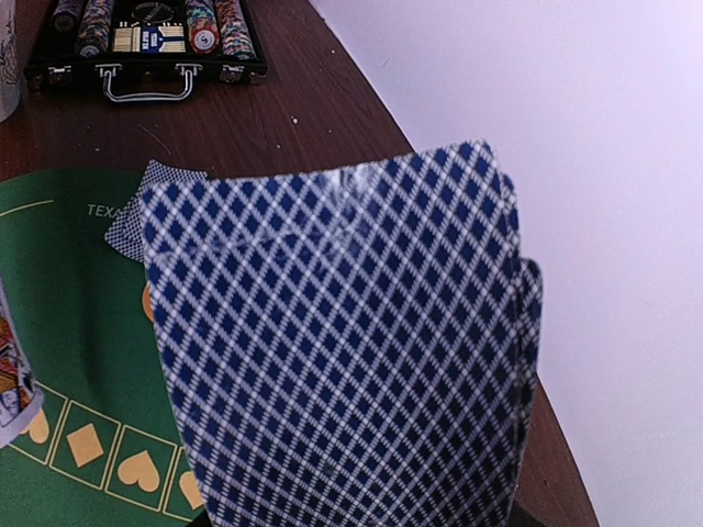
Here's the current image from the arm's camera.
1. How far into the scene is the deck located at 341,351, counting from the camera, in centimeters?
5.8 centimeters.
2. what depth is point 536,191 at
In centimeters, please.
41.7 centimeters.
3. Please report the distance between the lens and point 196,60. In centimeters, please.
36.0 centimeters.
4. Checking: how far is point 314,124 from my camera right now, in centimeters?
45.2 centimeters.
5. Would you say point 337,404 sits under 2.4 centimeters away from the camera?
No.
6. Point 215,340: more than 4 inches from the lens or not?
No.
